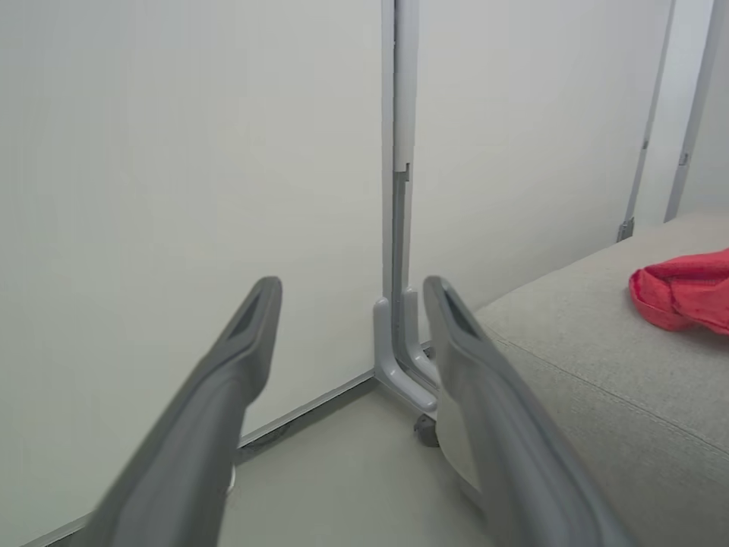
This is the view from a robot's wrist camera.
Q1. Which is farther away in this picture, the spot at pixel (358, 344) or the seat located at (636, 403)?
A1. The spot at pixel (358, 344)

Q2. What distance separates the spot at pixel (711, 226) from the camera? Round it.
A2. Approximately 71 centimetres

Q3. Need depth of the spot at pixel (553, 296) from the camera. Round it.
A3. Approximately 50 centimetres

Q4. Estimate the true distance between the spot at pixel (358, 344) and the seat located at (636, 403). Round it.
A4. Approximately 49 centimetres

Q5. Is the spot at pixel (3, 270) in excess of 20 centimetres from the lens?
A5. Yes

